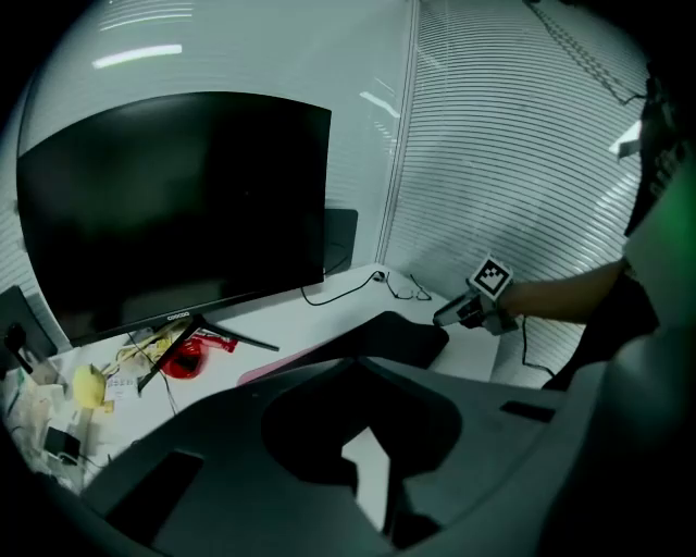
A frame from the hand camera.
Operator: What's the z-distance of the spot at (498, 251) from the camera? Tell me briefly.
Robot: Roughly 445 mm.
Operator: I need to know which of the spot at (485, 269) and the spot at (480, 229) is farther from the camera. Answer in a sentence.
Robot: The spot at (480, 229) is deeper.
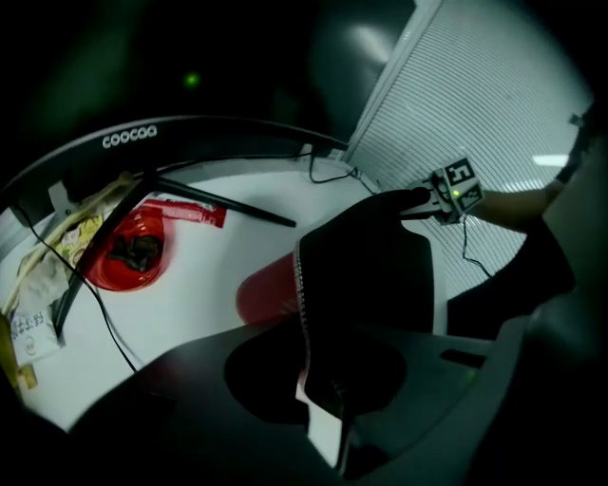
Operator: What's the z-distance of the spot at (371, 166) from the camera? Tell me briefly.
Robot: Roughly 624 mm.
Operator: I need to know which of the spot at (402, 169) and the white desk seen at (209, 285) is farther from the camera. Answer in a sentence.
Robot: The spot at (402, 169) is deeper.
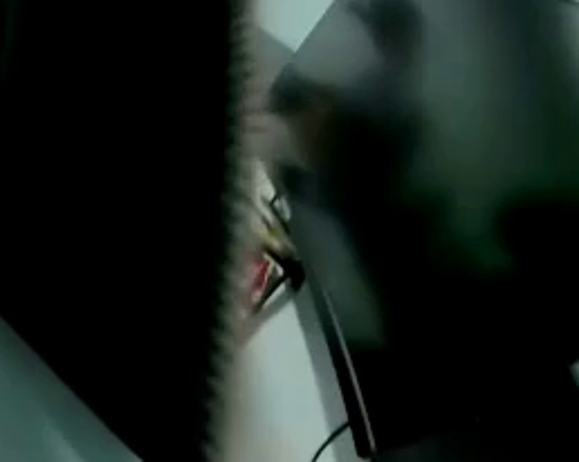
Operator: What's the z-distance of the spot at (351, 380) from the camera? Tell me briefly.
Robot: Roughly 281 mm.
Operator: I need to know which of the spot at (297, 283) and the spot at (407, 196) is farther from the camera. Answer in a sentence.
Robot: The spot at (297, 283) is deeper.
